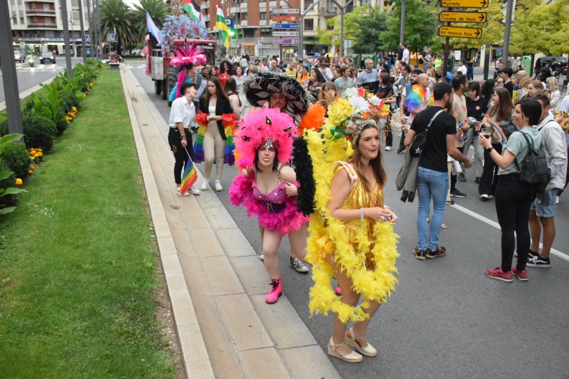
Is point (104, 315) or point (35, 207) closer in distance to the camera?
point (104, 315)

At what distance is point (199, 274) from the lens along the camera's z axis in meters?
5.64

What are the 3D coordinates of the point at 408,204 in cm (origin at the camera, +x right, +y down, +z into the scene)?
(199, 24, 838)

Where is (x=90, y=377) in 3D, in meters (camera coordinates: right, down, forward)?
(-1.31, 1.27, 3.54)

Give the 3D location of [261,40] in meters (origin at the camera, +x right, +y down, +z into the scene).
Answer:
(-2.39, -15.52, 54.31)

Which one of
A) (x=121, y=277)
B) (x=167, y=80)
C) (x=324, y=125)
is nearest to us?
(x=324, y=125)

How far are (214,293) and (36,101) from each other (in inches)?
348

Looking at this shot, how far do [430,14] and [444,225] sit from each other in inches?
1149

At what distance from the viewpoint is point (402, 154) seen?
12523 millimetres

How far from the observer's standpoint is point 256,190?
5.02m

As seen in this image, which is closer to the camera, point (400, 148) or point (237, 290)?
point (237, 290)

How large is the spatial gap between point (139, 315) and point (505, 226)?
3683 millimetres

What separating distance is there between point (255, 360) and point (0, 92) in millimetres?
24547

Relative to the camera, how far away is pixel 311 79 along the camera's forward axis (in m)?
13.7

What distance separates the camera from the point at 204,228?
7133 millimetres

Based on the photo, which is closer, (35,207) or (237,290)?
(237,290)

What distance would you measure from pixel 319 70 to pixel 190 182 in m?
6.98

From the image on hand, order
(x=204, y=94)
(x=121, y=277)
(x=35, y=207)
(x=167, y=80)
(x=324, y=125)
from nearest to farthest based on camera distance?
(x=324, y=125) < (x=121, y=277) < (x=35, y=207) < (x=204, y=94) < (x=167, y=80)

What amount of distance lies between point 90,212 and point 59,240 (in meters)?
1.04

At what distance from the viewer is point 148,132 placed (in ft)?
46.7

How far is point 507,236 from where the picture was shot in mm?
5344

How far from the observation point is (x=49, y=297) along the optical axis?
4.61m

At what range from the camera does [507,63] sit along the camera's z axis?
15.2m
